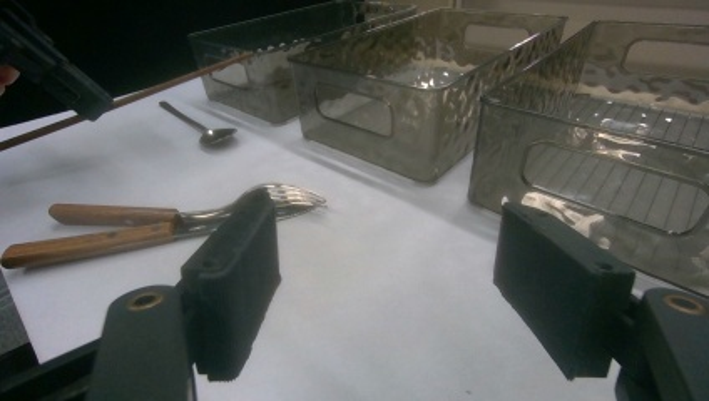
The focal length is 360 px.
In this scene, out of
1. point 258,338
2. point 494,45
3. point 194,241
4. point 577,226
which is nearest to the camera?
point 258,338

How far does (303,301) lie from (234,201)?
0.114 m

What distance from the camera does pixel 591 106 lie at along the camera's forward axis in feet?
1.249

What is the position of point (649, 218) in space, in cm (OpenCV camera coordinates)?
(18.9, 1.1, 23.1)

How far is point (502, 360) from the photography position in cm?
16.8

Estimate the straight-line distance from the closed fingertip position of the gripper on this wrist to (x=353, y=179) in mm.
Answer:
187

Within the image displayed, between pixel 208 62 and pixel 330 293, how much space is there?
339mm

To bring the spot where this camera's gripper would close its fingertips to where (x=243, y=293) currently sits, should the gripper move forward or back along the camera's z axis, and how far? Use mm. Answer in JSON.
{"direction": "back", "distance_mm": 41}

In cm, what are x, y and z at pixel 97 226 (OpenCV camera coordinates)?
(-18.9, 1.9, 26.6)

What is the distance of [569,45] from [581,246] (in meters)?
0.319

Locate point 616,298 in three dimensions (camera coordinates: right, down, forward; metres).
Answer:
(0.049, 0.018, 0.067)

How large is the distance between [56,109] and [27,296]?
42.7 centimetres

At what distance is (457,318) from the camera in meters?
0.188

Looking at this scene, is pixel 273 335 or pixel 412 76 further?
pixel 412 76

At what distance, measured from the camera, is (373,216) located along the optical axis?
0.258 m

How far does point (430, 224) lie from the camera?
0.810ft

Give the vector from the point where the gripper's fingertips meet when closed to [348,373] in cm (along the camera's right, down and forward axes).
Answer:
(-1.1, 7.3, 5.5)

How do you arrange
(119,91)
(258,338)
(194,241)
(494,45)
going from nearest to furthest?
(258,338)
(194,241)
(494,45)
(119,91)

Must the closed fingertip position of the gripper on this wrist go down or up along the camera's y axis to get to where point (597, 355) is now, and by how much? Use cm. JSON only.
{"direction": "down", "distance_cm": 2.4}

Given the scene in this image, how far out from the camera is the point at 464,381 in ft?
0.528

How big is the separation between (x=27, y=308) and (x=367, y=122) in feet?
0.814

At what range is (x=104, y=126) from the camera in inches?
16.27

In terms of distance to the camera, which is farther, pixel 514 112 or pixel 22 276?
pixel 22 276

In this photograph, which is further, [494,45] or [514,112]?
[494,45]

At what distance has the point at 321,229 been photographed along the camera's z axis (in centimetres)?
24.9

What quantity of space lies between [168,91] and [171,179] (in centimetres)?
25.2

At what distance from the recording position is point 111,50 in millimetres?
543
